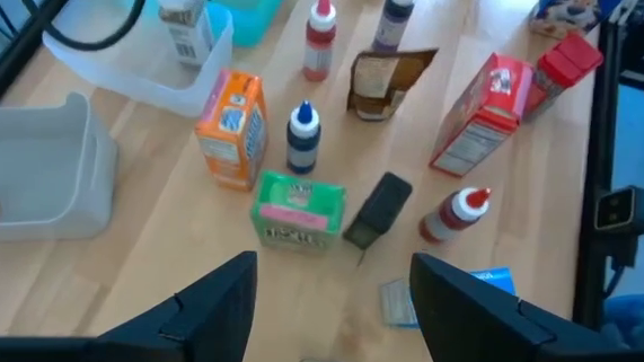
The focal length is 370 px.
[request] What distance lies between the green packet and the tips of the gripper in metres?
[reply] 0.178
